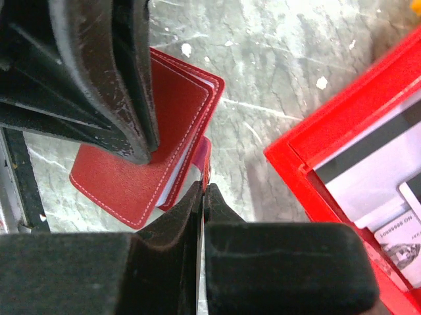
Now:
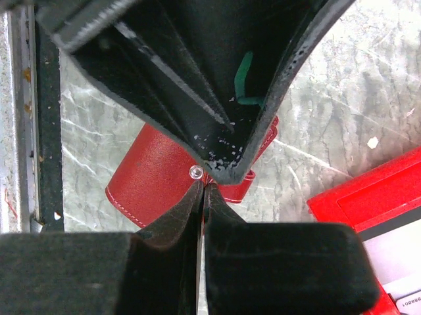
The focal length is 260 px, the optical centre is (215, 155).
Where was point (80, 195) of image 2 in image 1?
[56, 192]
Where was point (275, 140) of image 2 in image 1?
[227, 100]
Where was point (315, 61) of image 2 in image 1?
[247, 13]
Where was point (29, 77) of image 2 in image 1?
out of view
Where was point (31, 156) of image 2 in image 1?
[5, 165]
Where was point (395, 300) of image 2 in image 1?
[372, 232]
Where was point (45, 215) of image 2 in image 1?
[31, 219]
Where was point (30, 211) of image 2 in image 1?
[17, 218]
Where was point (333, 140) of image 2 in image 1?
[282, 88]
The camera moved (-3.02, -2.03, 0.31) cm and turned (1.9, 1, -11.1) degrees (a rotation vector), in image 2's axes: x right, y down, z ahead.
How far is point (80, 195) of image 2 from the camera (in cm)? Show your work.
Same point in image 1: (56, 192)
Lens distortion: small
With the camera's turn undone = (56, 192) rotated by (-1.9, -1, 11.1) degrees = (44, 169)
Parallax in x = 44 − 80 = -36 px
Pixels from centre = 44 − 215 = -171 px
Depth = (focal length × move right − pixels from centre × move ahead) / parallax = (260 × (-3.02) − (-171) × 0.31) / (-36) = (-785.2 − (-53.01)) / (-36) = -732.19 / (-36) = 20.3 cm
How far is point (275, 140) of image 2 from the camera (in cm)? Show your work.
Same point in image 1: (227, 100)
Lens distortion: small
With the camera's turn undone = (227, 100) rotated by (-1.9, -1, 11.1) degrees = (232, 112)
Parallax in x = 232 − 275 = -43 px
Pixels from centre = 232 − 215 = 17 px
Depth = (focal length × move right − pixels from centre × move ahead) / parallax = (260 × (-3.02) − 17 × 0.31) / (-43) = (-785.2 − 5.27) / (-43) = -790.47 / (-43) = 18.4 cm
